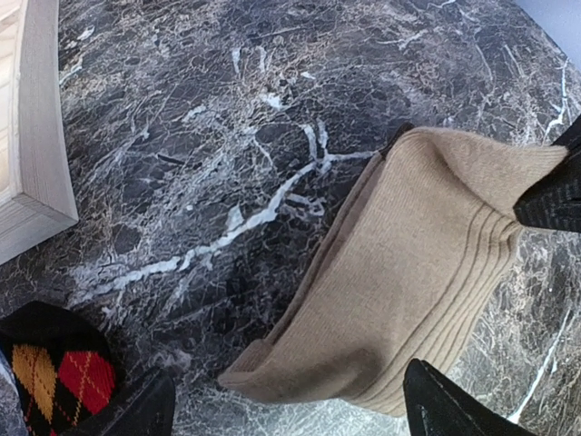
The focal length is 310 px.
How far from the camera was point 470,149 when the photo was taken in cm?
8.3

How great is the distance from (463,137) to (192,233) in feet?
0.42

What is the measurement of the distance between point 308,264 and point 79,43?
232 millimetres

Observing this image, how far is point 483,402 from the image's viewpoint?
14.4 cm

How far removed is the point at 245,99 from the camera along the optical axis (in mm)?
175

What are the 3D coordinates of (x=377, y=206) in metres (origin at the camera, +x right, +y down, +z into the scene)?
(0.033, -0.004, 0.105)

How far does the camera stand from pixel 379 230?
0.11 metres

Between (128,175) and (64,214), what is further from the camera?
(128,175)

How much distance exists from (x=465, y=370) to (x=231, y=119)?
20.2 cm

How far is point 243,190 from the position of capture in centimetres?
16.1

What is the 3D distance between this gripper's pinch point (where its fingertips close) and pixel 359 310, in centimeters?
3.6

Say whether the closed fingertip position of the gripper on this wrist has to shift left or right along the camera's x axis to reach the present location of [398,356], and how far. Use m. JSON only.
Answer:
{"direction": "right", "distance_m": 0.043}

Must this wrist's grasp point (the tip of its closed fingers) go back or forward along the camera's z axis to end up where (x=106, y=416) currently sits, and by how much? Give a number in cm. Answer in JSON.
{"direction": "back", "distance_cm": 3.5}

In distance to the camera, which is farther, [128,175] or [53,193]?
[128,175]

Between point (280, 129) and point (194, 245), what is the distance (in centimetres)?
8.0

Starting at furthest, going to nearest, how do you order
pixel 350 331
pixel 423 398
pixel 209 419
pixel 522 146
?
pixel 522 146
pixel 209 419
pixel 350 331
pixel 423 398

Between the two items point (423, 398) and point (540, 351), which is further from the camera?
point (540, 351)

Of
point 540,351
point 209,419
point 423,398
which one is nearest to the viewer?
point 423,398

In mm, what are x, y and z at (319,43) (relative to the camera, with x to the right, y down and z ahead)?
(25, -122, 192)

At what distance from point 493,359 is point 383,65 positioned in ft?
0.69

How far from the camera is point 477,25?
22.6 centimetres

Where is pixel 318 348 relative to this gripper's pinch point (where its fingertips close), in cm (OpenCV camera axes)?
(1.0, -0.8, 1.2)

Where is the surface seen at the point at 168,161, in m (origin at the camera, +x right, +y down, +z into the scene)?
(-0.063, -0.032, 0.161)

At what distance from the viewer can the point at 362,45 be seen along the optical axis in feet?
0.65

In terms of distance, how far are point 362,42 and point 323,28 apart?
0.099ft

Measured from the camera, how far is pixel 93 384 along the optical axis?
12.0cm

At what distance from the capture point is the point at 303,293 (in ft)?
0.48
